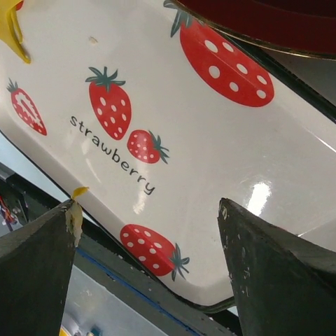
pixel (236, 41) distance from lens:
15.6 cm
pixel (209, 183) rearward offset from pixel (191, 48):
5.2 cm
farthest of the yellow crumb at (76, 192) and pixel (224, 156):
the yellow crumb at (76, 192)
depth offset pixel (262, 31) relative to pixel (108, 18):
-6.4 cm
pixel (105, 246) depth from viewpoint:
41.0 cm
